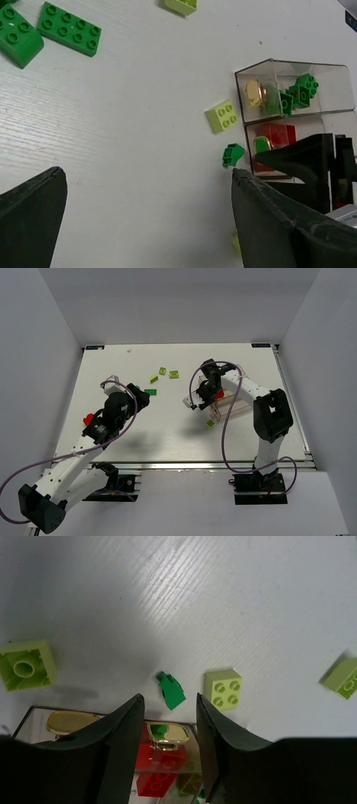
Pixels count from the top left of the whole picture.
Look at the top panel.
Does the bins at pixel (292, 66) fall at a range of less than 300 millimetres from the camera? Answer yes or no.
No
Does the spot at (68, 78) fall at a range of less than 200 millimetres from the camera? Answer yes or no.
No
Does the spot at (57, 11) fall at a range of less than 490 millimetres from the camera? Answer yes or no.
Yes
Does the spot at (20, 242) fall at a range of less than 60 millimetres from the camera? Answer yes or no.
No
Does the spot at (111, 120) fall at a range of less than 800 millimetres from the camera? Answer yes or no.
Yes
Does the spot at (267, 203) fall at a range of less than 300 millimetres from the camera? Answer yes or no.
Yes
